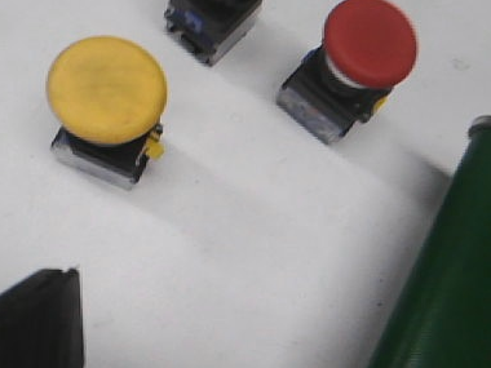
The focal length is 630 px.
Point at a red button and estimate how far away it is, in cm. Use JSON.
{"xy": [370, 43], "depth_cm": 23.8}
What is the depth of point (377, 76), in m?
0.235
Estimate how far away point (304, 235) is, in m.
0.286
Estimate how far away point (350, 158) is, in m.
0.302
